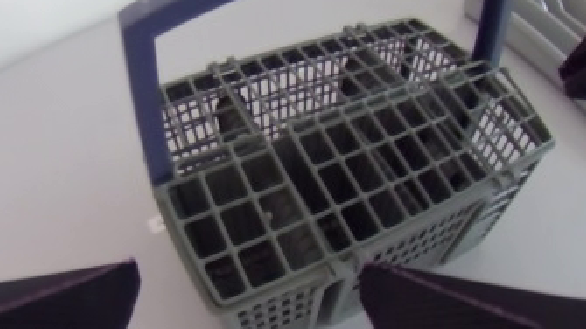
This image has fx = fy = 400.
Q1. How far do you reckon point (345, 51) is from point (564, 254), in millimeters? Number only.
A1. 257

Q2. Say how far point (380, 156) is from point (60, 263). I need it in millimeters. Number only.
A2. 258

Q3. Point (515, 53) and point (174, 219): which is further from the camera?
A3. point (515, 53)

